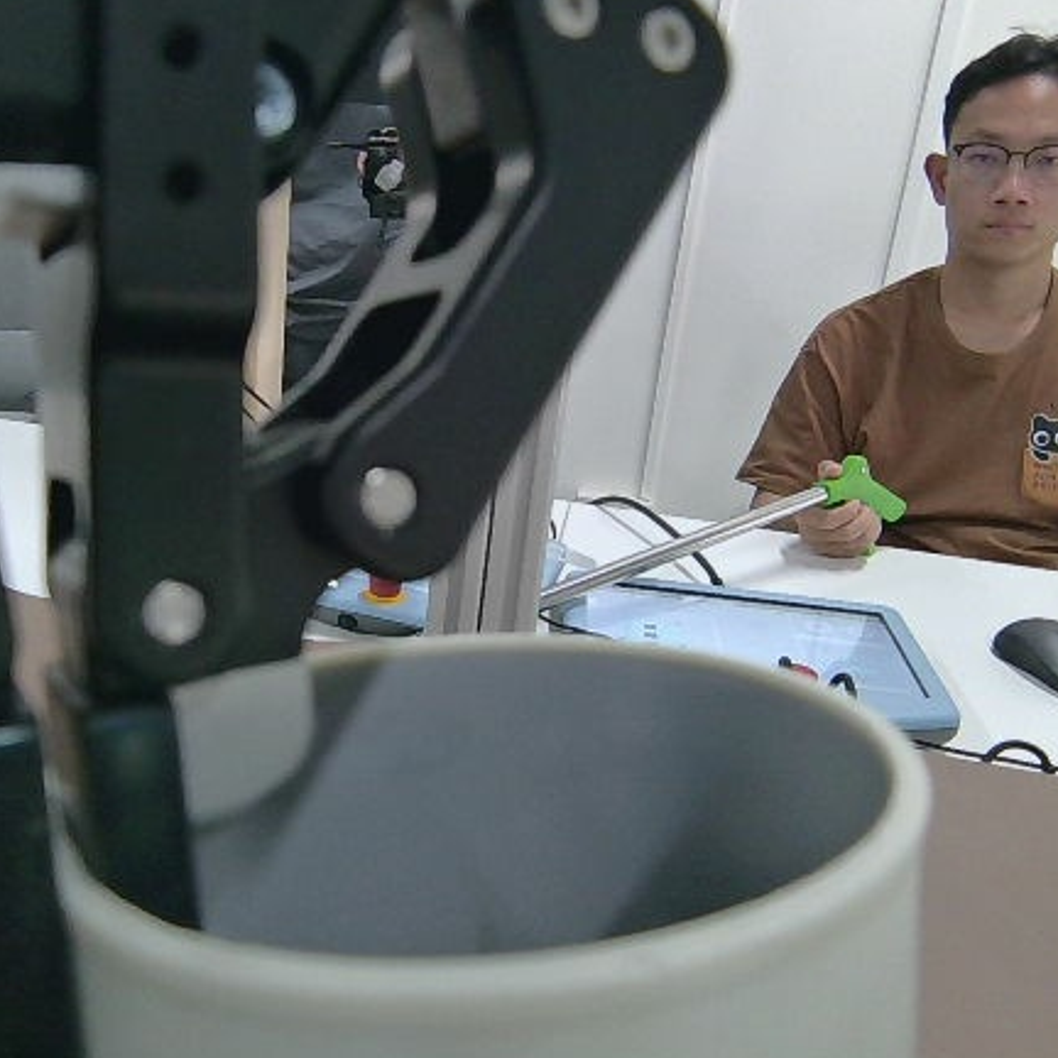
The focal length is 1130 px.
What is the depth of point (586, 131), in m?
0.105
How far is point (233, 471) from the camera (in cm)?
9.7
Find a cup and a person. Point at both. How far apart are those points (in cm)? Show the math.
Cup: pixel (515, 914), depth ≈ 15.4 cm
Person: pixel (1007, 395), depth ≈ 142.5 cm
Difference across the image ≈ 75.6 cm
Depth difference = 142.5 - 15.4 = 127.1 cm
Straight-line distance = √(difference across the image² + depth difference²) = √(75.6² + 127.1²) = 147.9 cm
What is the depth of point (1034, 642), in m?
0.998
